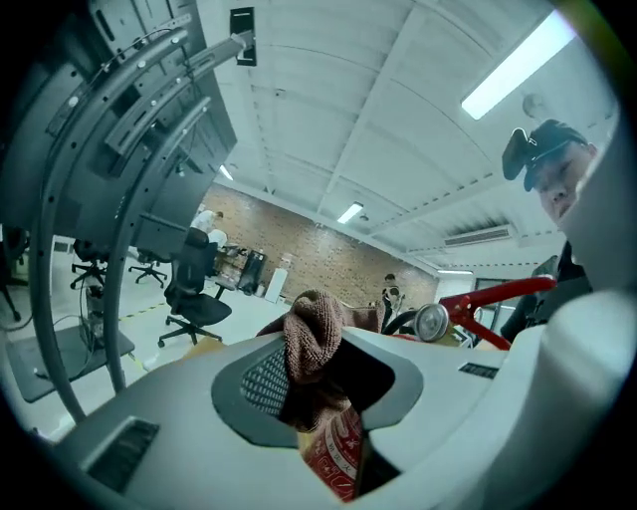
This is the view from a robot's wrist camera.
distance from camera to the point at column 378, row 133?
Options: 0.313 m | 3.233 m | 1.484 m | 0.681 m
1.484 m
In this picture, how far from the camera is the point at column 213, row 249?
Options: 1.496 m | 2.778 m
2.778 m
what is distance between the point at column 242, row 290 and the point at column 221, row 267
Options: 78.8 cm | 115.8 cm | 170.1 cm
78.8 cm
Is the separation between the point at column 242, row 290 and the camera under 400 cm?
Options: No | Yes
Yes
